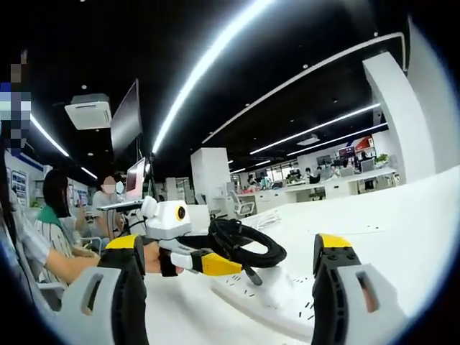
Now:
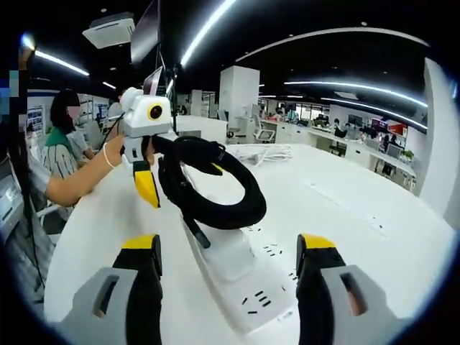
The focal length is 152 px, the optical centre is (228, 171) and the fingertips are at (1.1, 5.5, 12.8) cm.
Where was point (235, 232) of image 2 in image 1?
[275, 269]
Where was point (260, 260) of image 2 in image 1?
[295, 287]
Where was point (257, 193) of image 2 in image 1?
[276, 244]
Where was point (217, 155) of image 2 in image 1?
[237, 229]
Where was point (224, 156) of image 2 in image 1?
[242, 228]
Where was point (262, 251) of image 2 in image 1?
[293, 282]
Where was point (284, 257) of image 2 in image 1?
[309, 281]
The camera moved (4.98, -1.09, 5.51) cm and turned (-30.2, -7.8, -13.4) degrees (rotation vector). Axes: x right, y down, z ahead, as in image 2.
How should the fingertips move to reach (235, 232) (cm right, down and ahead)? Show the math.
In image 1: (275, 269)
Lens distortion: too large to triangulate
Depth: about 10.9 cm
Right of the camera: about 0.5 cm
Down from the camera: about 4.6 cm
Offset = (right, down, depth) - fingertips = (0.5, 4.6, 10.9) - (1.1, 5.5, 12.8) = (-0.6, -0.9, -1.9) cm
Would closing now pinch that exact spot? yes
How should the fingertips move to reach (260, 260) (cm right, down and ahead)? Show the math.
In image 1: (295, 287)
Lens distortion: too large to triangulate
Depth: about 13.4 cm
Right of the camera: about 3.2 cm
Down from the camera: about 9.1 cm
Offset = (right, down, depth) - fingertips = (3.2, 9.1, 13.4) - (1.1, 5.5, 12.8) = (2.1, 3.6, 0.6) cm
Would closing now pinch that exact spot? no
